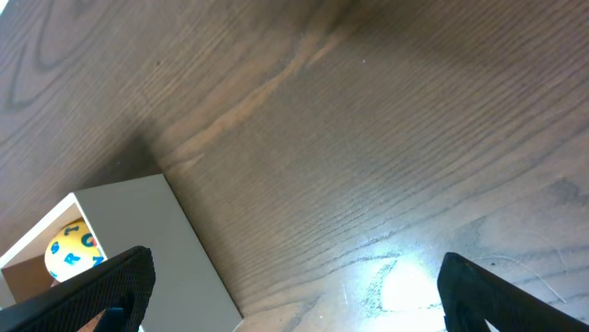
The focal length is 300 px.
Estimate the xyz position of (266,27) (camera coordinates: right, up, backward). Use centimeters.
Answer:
(-2.3, 12.7, -27.5)

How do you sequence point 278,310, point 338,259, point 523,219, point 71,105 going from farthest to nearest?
point 71,105, point 278,310, point 338,259, point 523,219

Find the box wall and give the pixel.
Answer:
(147, 241)

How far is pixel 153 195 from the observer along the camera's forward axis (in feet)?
1.027

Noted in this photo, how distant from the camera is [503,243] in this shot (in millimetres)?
226

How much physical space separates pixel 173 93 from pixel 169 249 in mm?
164

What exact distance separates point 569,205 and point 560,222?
0.045 ft

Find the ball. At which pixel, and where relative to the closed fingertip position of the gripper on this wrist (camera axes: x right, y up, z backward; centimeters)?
[68,249], offset (-21.6, -4.7, -19.1)

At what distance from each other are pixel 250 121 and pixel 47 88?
1.033 ft

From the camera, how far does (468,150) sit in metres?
0.227

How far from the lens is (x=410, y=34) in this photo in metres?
0.232

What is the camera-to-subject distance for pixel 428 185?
241 millimetres

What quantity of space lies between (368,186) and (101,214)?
0.231 metres

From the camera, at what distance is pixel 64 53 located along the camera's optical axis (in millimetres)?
378

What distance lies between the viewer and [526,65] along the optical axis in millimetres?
208

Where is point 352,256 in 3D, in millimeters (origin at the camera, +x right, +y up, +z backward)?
(55, -84, -272)

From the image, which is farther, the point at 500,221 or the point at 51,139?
the point at 51,139

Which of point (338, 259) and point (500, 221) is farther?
point (338, 259)

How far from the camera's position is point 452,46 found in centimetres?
22.3
